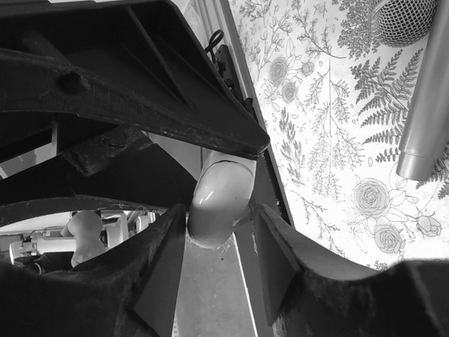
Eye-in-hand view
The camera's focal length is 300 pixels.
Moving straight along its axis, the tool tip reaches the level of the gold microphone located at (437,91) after 11 centimeters.
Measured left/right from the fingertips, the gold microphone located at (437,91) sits 16 centimeters to the right.
